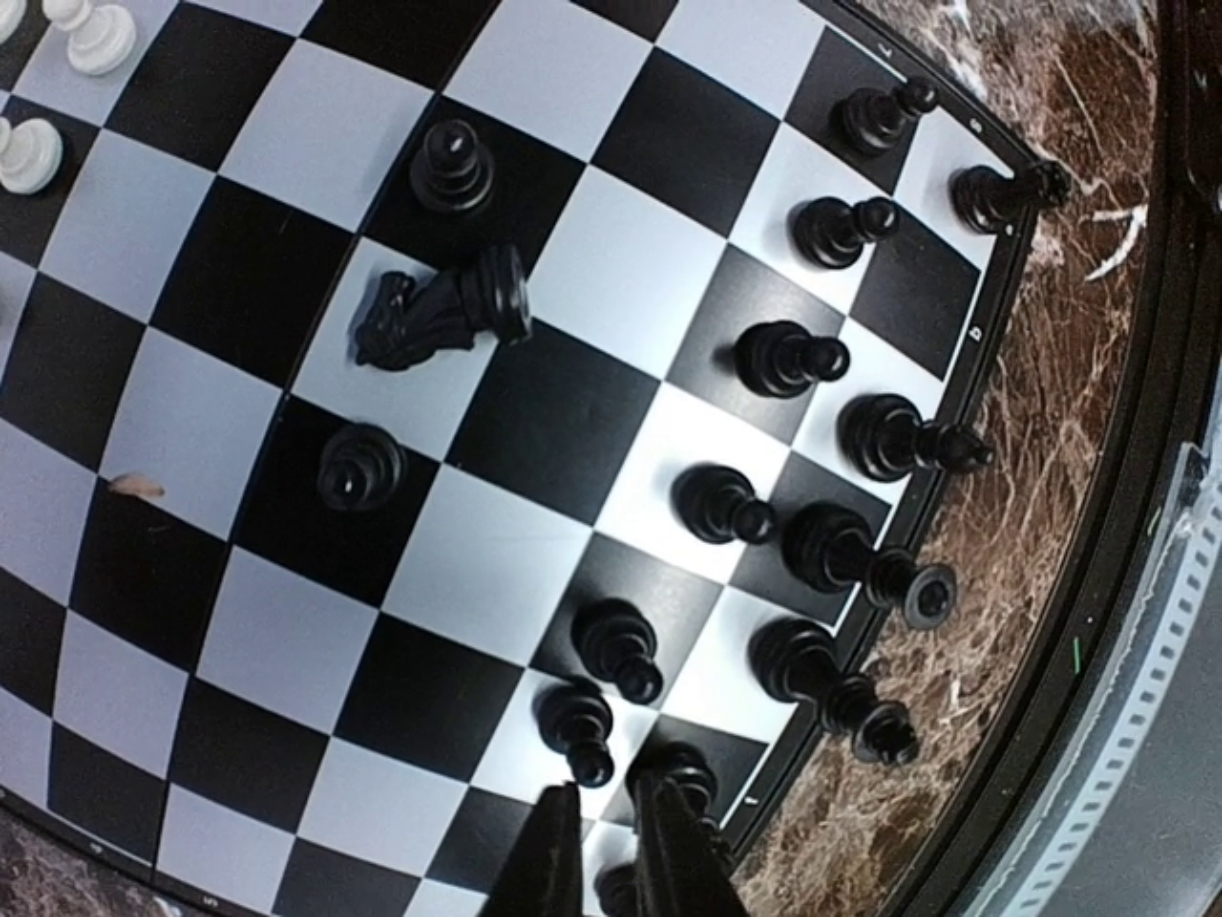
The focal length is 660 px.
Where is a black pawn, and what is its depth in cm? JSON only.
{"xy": [783, 358], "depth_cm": 12.0}
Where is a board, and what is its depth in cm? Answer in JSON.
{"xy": [270, 692], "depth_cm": 11.7}
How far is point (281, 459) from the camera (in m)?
0.112
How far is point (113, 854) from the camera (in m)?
0.114
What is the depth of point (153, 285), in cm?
10.2
